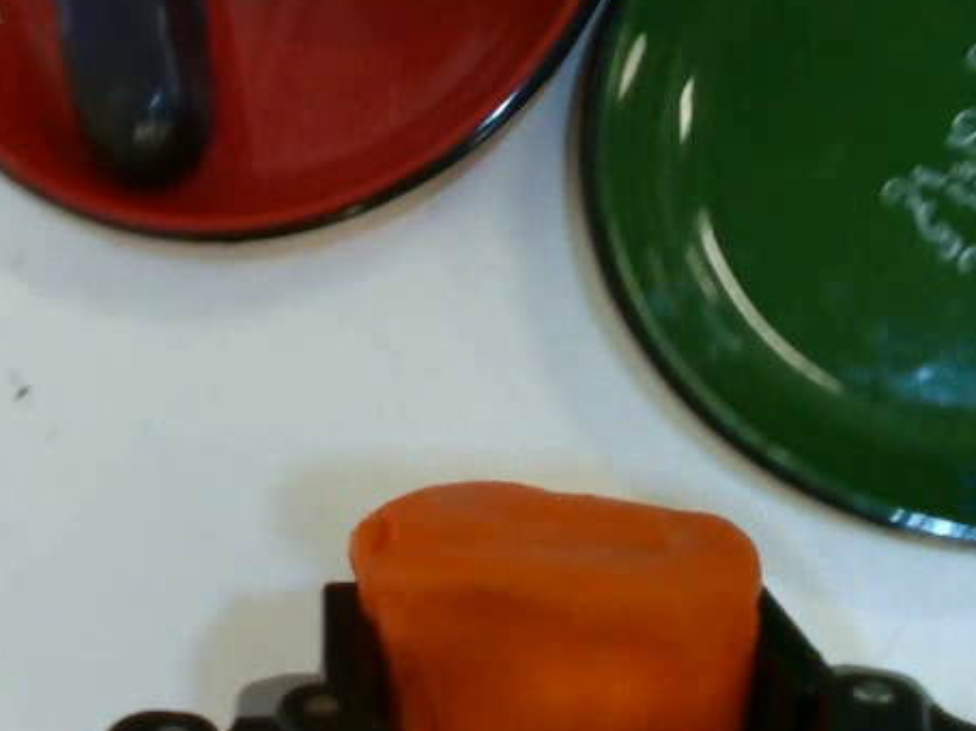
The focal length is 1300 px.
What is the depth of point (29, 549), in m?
0.436
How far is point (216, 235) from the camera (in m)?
0.390
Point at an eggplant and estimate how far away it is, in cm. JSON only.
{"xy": [130, 35], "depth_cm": 40.7}
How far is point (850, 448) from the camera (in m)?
0.362
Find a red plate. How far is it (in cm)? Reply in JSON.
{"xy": [325, 99], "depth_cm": 41.9}
